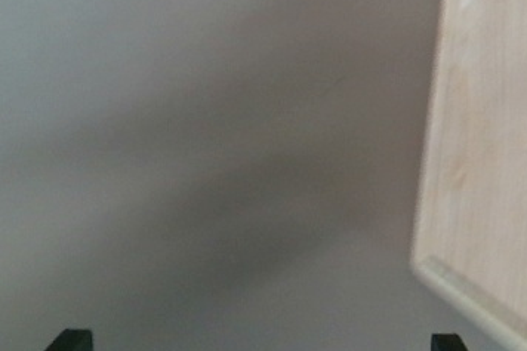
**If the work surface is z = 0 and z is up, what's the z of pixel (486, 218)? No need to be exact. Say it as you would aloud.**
Eight centimetres

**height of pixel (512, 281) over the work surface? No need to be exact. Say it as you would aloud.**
Eleven centimetres

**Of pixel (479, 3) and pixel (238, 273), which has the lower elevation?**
Pixel (238, 273)

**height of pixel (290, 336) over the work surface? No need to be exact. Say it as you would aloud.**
Zero centimetres

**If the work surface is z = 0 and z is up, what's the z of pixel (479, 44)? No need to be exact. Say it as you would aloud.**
Five centimetres

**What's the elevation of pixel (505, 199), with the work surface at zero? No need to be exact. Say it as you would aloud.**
Ten centimetres

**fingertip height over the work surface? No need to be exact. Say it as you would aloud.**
Twenty-seven centimetres

